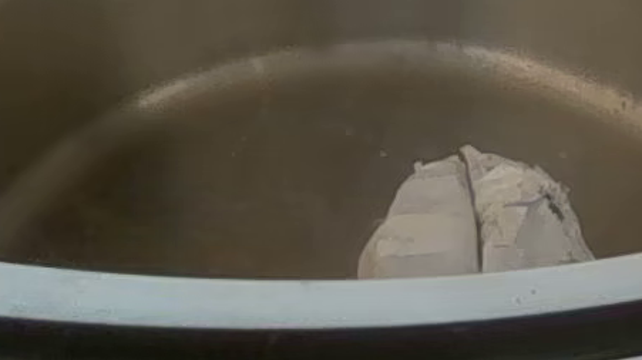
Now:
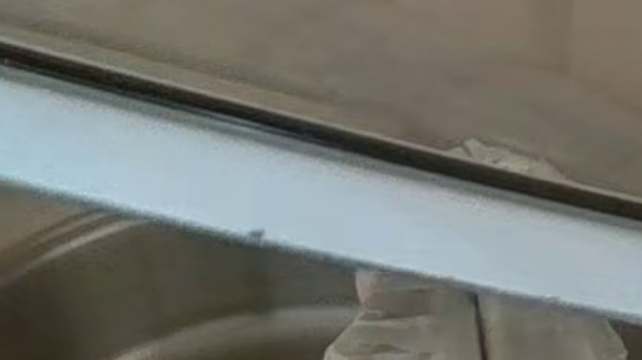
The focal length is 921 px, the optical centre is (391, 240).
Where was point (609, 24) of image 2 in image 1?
out of view
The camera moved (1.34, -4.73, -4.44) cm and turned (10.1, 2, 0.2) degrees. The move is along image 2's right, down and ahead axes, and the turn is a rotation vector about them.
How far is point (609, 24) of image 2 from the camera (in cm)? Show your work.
Same point in image 1: out of view, so can't triangulate
Depth by eye: about 36.1 cm
